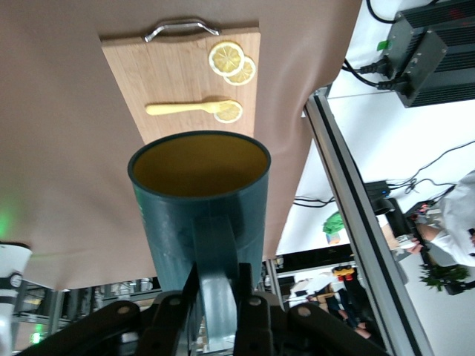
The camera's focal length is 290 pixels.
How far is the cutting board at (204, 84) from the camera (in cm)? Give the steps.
Actual span ≈ 23.6 cm
Opposite edges: (121, 91), (257, 81)
Span in pixels = √((257 − 121)² + (91 − 81)²) = 136 px
Depth = focal length × actual span / span in pixels = 290 × 23.6 / 136 = 50.3 cm
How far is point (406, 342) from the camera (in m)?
0.36
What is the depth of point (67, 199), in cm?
78.1
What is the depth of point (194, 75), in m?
0.48
